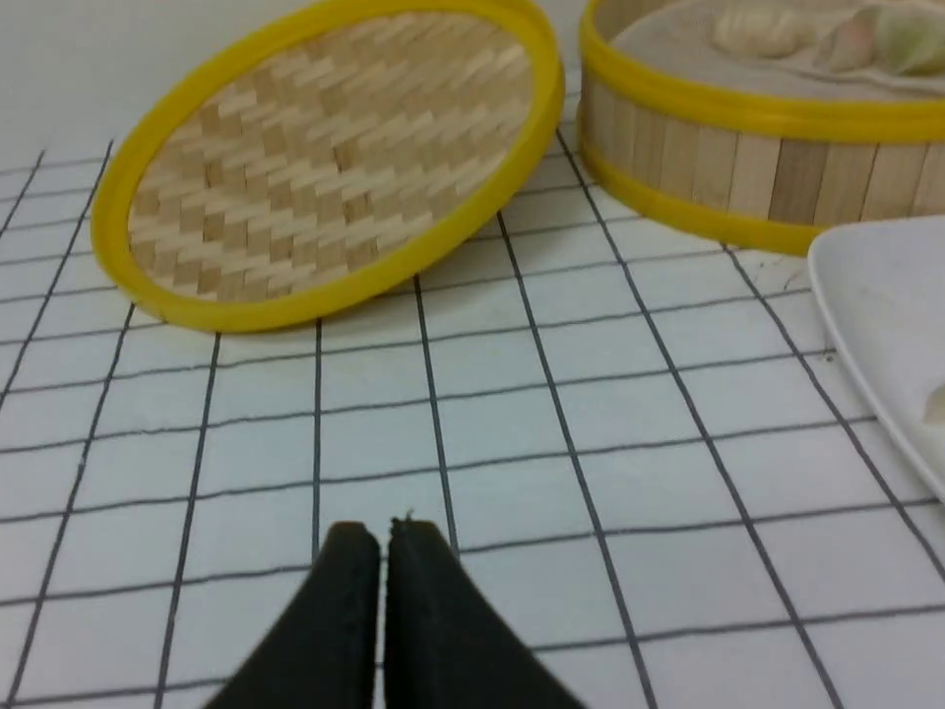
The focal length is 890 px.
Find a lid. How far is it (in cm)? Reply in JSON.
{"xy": [329, 161], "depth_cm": 48.4}
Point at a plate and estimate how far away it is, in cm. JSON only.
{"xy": [890, 296], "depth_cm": 35.2}
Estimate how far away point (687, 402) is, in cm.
33.6
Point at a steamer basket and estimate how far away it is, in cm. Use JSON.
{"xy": [724, 161], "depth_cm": 39.2}
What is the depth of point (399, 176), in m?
0.450
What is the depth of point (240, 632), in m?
0.282
